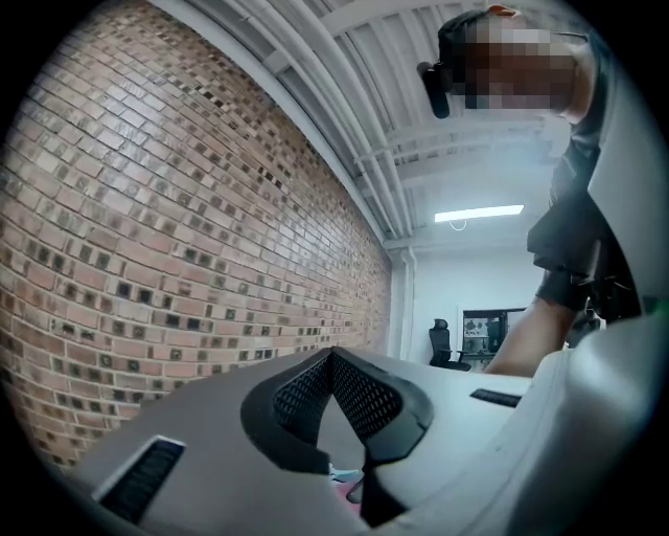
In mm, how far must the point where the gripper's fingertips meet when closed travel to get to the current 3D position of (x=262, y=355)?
795

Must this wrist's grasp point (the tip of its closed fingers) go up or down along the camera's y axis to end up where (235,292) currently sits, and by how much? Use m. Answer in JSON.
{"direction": "down", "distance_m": 0.072}

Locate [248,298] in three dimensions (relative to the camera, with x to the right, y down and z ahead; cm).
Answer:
(-39.8, 16.1, 65.8)

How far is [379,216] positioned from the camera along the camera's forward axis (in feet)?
8.630

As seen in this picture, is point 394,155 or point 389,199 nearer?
point 394,155

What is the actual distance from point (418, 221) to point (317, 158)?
244.9 centimetres

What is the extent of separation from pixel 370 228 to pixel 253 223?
1834mm

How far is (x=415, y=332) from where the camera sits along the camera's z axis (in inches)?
105.56

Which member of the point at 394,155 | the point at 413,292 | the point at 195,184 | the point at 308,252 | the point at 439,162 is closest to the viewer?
the point at 195,184

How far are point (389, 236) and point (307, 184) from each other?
222.5 cm

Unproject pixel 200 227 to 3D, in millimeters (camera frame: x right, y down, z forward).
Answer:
(-522, -139, 491)

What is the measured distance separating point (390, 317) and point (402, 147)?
293.3 cm

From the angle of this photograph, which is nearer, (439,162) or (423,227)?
(439,162)

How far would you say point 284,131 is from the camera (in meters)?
0.873

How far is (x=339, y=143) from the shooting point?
1.599 m

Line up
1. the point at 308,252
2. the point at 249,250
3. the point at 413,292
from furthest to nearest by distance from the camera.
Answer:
the point at 413,292
the point at 308,252
the point at 249,250

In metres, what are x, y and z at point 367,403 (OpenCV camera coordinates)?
(0.017, 0.074, 0.066)

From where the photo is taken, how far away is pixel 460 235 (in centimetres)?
226.8

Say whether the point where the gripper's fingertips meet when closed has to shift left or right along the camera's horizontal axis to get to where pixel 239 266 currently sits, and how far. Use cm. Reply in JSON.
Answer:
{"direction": "left", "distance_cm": 43.1}

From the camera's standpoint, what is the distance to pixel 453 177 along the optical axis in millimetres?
1461

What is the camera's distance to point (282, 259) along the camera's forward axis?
850 mm

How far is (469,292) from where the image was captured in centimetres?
244.2

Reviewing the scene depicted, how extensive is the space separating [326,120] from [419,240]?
2296 mm

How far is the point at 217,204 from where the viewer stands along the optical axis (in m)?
0.551

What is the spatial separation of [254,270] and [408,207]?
264.9 centimetres

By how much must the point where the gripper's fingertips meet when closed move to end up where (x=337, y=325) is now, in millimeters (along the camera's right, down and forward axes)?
(4, 474, 1191)
